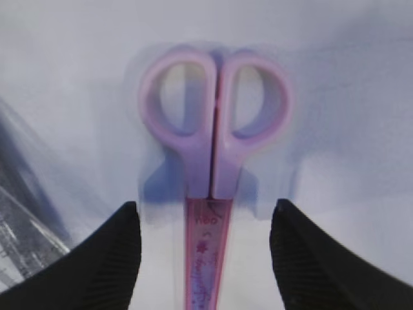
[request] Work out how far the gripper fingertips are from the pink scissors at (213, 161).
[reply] 19 mm
